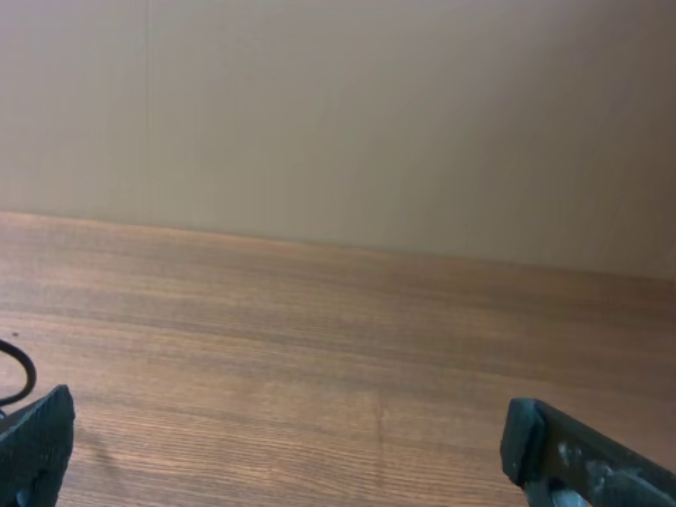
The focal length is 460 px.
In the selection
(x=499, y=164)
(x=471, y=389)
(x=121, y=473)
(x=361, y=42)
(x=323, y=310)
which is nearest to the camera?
(x=121, y=473)

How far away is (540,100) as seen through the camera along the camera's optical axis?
0.575m

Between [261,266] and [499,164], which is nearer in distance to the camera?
[261,266]

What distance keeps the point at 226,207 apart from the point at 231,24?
0.749 ft

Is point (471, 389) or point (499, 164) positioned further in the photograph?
point (499, 164)

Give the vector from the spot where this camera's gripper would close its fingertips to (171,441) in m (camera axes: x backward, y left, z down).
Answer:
(-0.209, 0.105, 0.094)

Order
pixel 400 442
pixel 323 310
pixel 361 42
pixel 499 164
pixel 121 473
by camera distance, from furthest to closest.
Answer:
pixel 499 164 → pixel 361 42 → pixel 323 310 → pixel 400 442 → pixel 121 473

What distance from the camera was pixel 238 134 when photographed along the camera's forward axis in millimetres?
577

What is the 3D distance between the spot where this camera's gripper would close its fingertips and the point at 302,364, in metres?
0.311

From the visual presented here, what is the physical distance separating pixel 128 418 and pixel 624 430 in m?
0.385

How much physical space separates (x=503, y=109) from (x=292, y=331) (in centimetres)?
37.8

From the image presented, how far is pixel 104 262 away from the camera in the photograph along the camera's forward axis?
0.509m

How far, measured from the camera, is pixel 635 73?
0.565m

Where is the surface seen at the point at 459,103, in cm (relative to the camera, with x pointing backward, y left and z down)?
(-57.2, -14.7, -18.3)

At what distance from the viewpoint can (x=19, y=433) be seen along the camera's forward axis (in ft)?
0.235

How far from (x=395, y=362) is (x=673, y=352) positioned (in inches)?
12.05

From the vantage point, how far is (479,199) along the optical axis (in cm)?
62.6

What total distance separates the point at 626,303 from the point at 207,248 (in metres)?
0.527

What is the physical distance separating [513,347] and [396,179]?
25.6 cm

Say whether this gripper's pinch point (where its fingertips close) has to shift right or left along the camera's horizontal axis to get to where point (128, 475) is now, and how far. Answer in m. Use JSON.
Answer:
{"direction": "left", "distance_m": 0.122}

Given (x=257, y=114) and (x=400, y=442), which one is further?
(x=257, y=114)

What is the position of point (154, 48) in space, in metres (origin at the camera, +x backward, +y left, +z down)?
(-0.529, 0.222, -0.247)

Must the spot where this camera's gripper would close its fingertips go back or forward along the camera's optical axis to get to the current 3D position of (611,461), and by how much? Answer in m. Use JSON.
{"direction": "back", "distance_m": 0.023}

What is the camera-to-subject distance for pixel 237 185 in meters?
0.605

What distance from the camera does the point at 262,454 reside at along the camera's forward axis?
1.007 feet

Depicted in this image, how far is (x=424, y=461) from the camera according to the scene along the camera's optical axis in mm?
324

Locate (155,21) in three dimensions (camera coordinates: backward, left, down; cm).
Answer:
(-51.6, 21.5, -27.3)
